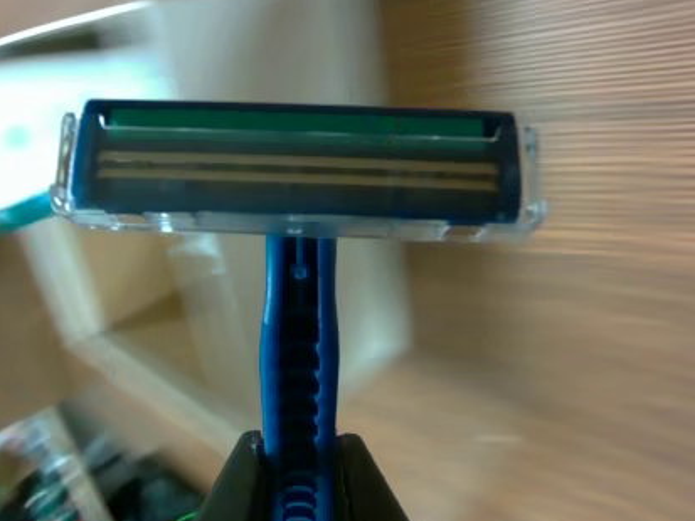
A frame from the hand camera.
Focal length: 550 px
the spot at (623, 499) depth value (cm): 23.9
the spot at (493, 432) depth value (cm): 27.3
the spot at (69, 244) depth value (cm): 33.5
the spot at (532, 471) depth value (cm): 26.7
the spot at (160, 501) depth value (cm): 66.6
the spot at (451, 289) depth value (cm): 25.1
